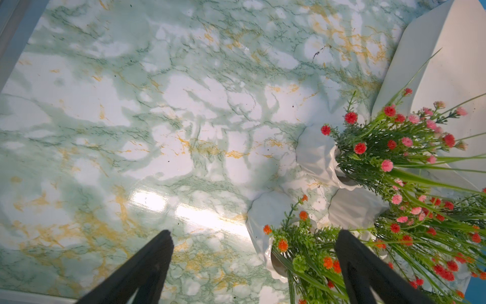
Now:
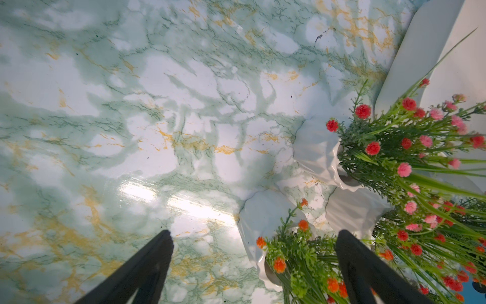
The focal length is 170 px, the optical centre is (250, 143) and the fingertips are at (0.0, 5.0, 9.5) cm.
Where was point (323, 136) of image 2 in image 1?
[322, 141]
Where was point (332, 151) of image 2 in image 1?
[329, 153]
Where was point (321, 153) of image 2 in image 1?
[320, 156]
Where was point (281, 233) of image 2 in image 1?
[285, 225]
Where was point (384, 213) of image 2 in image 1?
[382, 211]
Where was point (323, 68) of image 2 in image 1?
[321, 80]
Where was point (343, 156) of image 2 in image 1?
[341, 158]
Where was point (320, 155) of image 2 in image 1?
[319, 158]
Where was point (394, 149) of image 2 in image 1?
[382, 150]
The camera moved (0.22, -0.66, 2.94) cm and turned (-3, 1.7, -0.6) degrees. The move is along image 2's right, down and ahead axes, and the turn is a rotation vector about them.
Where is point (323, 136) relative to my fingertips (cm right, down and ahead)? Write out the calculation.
Same point in image 1: (322, 141)
Lens distortion: small
Without the rotation = (322, 141) rotated by (3, -1.7, 0.6) degrees = (316, 133)
Disparity in x = 316 - 323 = -7 px, too small to triangulate
Estimated depth: about 21.6 cm
Right of the camera: about 9.3 cm
Down from the camera: about -0.7 cm
Offset = (right, down, depth) - fingertips = (9.3, -0.7, 21.6) - (0.0, 5.0, 9.5) = (9.3, -5.7, 12.1) cm
Would the fingertips close on that exact spot? no
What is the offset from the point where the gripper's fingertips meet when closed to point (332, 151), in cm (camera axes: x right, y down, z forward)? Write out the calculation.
Same point in image 1: (329, 153)
Lens distortion: small
Without the rotation = (329, 153) rotated by (3, -1.7, 0.6) degrees = (323, 145)
Disparity in x = 323 - 332 = -9 px, too small to triangulate
Estimated depth: about 20.1 cm
Right of the camera = (x - centre x) * depth / focal length = (332 - 250) * 20.1 / 170 = 9.7 cm
Down from the camera = (y - centre y) * depth / focal length = (151 - 143) * 20.1 / 170 = 0.9 cm
Offset = (right, down, depth) - fingertips = (9.7, 0.9, 20.1) - (0.0, 5.0, 9.5) = (9.7, -4.1, 10.6) cm
Would the fingertips close on that exact spot? no
